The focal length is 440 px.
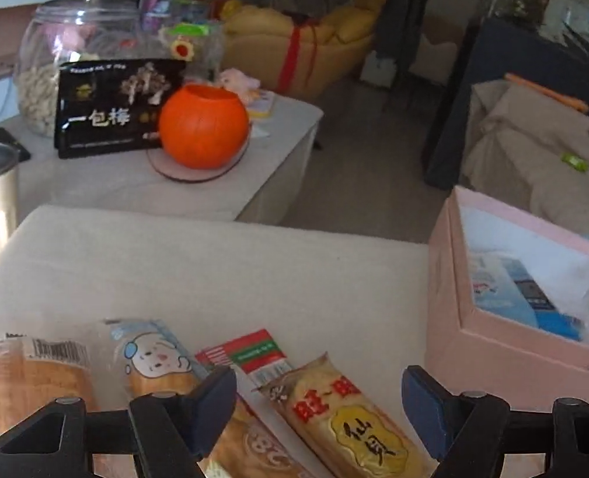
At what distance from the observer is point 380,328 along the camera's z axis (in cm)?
30.4

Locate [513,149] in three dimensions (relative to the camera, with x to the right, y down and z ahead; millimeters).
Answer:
(789, -338, 1429)

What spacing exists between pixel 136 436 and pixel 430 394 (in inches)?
3.00

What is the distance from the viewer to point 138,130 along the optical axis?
2.407ft

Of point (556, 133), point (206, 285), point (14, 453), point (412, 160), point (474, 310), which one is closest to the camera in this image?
point (14, 453)

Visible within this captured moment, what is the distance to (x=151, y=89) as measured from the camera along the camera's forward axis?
0.721 meters

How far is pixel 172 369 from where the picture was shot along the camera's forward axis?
0.639 ft

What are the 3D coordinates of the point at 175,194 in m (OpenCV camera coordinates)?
(-0.180, -0.068, 0.646)

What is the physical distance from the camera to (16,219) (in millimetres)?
387

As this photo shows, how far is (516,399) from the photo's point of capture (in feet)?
0.824

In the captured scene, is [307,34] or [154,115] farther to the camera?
[307,34]

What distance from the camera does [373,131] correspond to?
2672 mm

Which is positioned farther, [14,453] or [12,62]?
[12,62]

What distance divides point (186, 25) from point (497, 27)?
154.5cm

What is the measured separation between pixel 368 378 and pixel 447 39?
3.027 metres

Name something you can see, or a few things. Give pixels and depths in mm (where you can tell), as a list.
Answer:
- orange pumpkin bucket [204,126]: 667 mm
- white table [199,269]: 316 mm
- glass jar [53,59]
- black packet [115,109]: 694 mm
- low coffee table [258,164]: 813 mm
- sofa [535,166]: 1262 mm

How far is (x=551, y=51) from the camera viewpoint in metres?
1.613

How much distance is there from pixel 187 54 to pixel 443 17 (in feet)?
8.610
